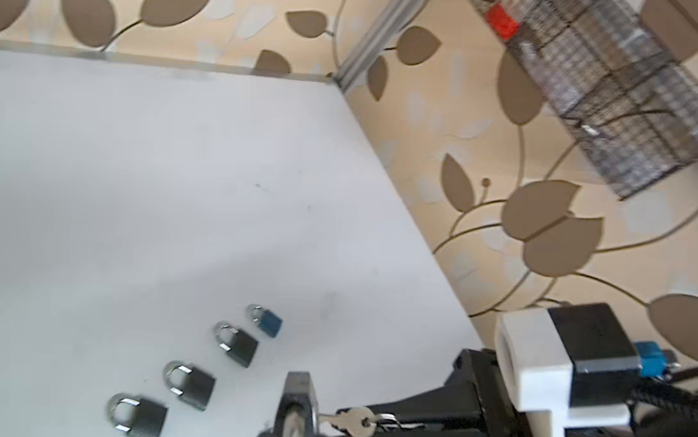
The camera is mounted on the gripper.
> Okay, the point at 315,13 versus the point at 120,295: which one's closer to the camera?
The point at 120,295.
> At what distance from the camera does the point at 420,370 appear? Roughly is fine. Don't use digits.
Six hundred forty-eight millimetres.
> I'd like the distance from the camera to the point at 401,285. Roughly is fine. Don't use digits.
Seven hundred twenty-one millimetres.
> Is the point at 628,108 nearer the camera than the point at 219,53, or is it the reverse?
The point at 628,108.
> Let me know the depth of the point at 216,226. Roughly is fine. Don't use digits.
Five hundred forty-seven millimetres.
